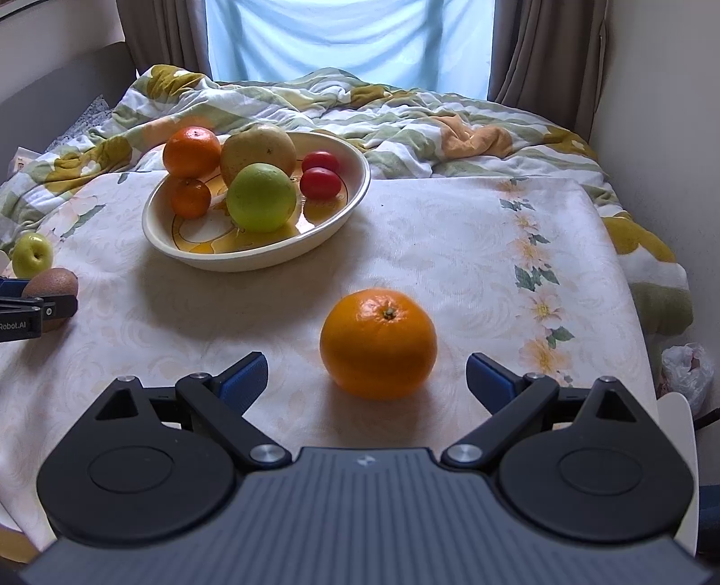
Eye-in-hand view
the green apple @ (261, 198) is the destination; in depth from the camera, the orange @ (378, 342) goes farther
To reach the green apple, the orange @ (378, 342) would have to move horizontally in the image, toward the left.
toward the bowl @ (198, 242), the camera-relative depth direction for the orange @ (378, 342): farther
